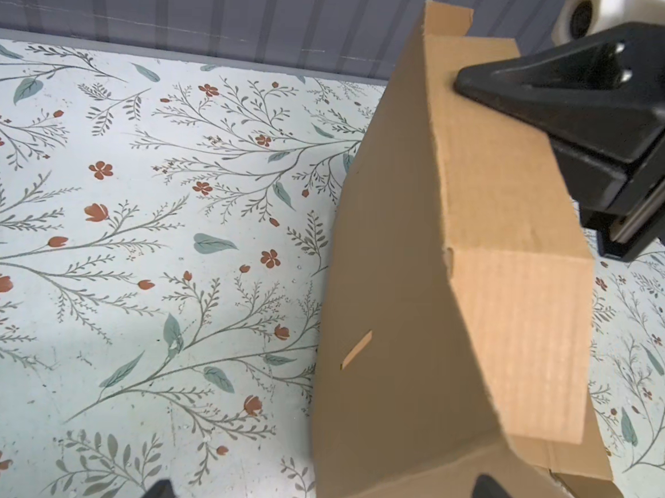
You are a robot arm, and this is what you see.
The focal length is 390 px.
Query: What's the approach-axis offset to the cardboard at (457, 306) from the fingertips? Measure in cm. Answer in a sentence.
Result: The gripper's remaining advance to be level with the cardboard at (457, 306) is 4 centimetres.
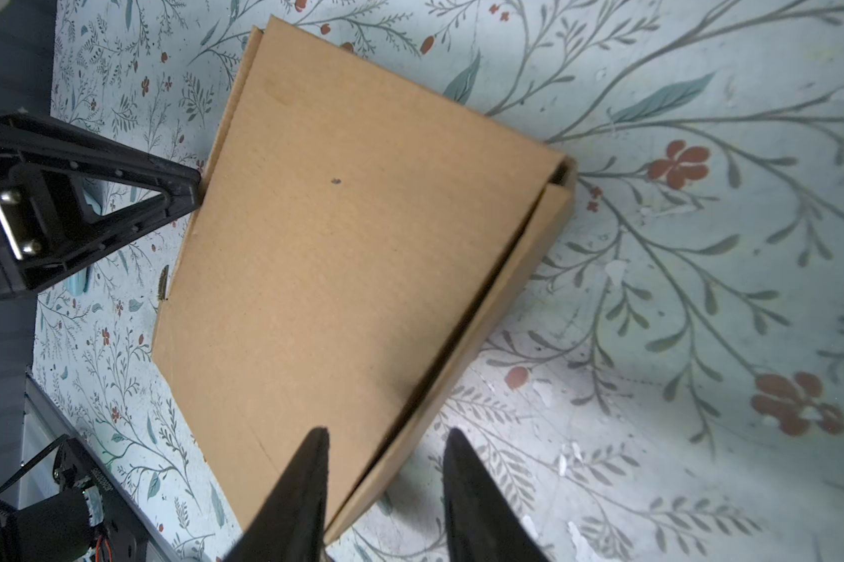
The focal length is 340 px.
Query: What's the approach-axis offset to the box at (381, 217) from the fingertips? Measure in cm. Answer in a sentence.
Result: The gripper's remaining advance to be level with the box at (381, 217) is 5 centimetres.
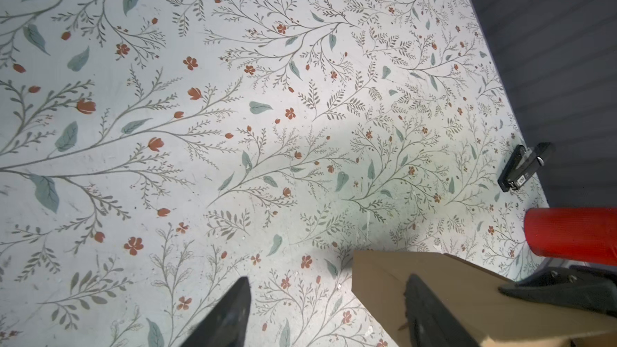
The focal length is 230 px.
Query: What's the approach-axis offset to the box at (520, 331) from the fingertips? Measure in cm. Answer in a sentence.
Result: The gripper's remaining advance to be level with the box at (520, 331) is 2 centimetres.
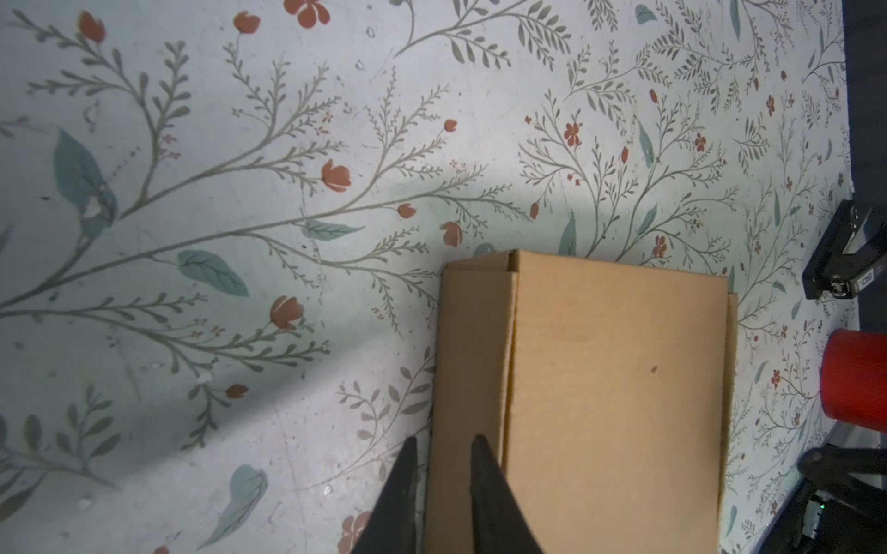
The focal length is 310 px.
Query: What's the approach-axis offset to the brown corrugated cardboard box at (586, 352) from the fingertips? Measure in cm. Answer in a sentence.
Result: The gripper's remaining advance to be level with the brown corrugated cardboard box at (586, 352) is 3 centimetres.
